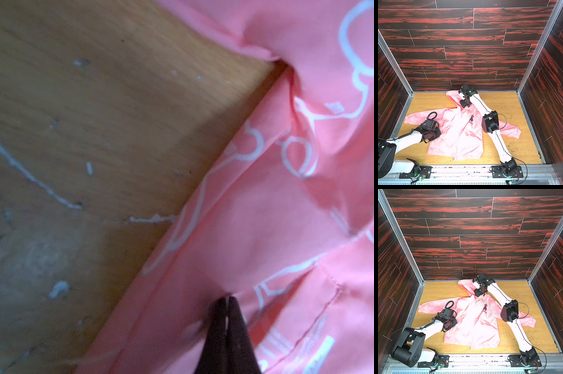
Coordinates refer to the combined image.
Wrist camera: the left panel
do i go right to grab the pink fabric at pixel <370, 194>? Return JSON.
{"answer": true}
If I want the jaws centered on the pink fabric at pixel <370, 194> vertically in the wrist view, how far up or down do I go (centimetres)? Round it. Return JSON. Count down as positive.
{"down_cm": -4}
